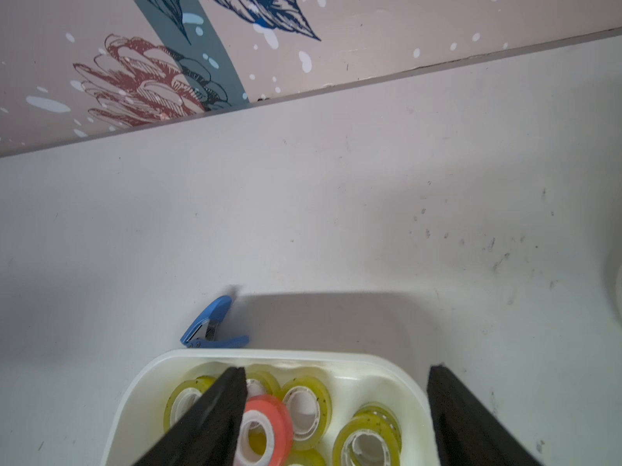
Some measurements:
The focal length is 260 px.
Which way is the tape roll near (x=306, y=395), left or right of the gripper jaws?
left
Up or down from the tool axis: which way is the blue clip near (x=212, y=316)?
down
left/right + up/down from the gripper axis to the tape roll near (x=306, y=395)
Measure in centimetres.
left: 2.6 centimetres / down: 14.5 centimetres
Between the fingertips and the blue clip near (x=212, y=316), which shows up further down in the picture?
the fingertips
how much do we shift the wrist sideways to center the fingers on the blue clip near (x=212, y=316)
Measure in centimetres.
left: 12.7 centimetres
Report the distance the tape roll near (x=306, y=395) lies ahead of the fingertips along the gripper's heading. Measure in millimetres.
approximately 89 millimetres
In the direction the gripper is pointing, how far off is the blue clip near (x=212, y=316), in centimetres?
approximately 14.3 centimetres
